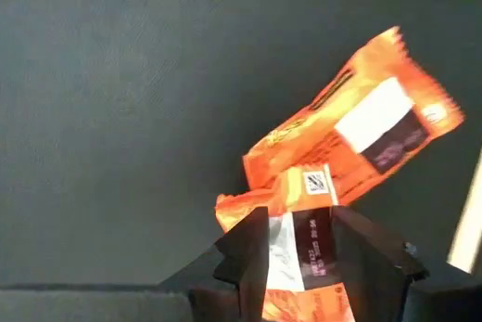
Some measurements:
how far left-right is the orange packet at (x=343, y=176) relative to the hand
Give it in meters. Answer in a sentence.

The TCP must translate sideways to align with the orange packet at (x=343, y=176), by 0.020 meters to the right.

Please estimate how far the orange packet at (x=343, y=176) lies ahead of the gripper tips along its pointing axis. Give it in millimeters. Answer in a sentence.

Along the tool axis, the orange packet at (x=343, y=176) sits beyond the tool tip by 18 millimeters.

